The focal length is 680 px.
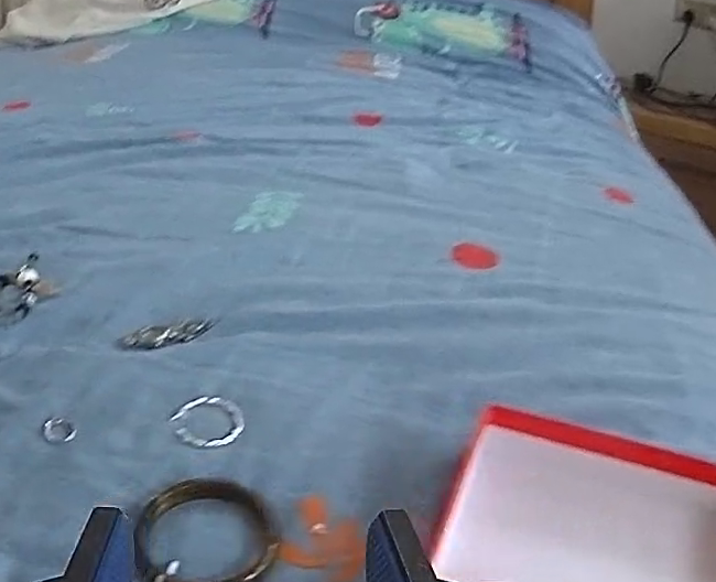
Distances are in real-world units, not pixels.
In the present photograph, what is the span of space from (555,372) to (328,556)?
228 mm

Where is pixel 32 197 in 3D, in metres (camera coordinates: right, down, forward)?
(-0.337, -0.104, 0.651)

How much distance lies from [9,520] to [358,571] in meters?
0.191

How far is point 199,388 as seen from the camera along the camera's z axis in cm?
42.6

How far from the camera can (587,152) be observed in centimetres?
94.4

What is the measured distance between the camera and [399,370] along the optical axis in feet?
1.522

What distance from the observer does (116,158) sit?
0.749 m

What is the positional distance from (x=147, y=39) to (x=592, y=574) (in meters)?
1.359

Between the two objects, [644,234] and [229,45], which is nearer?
[644,234]

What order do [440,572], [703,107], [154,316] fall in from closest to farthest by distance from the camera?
1. [440,572]
2. [154,316]
3. [703,107]

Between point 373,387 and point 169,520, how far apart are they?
0.167 meters

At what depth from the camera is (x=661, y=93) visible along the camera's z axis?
1745 millimetres

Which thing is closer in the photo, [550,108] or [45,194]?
[45,194]

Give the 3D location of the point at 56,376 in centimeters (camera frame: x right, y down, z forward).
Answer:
(-20.1, 5.6, 42.1)

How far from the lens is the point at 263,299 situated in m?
0.524

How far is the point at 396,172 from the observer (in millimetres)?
779

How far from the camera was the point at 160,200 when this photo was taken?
662 mm
